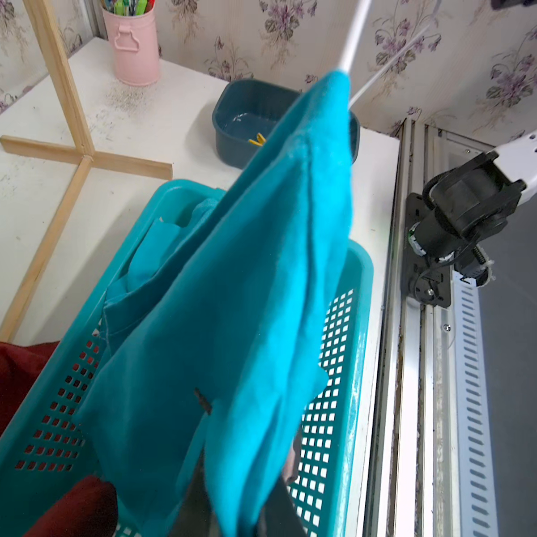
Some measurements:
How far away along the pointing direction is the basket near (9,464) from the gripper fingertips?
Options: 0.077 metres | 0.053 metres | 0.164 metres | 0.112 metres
0.077 metres
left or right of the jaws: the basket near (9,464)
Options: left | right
left
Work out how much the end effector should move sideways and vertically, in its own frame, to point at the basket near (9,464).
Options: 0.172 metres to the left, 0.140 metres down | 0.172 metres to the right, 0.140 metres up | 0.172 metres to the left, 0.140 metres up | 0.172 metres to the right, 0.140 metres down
0.172 metres to the left, 0.140 metres down
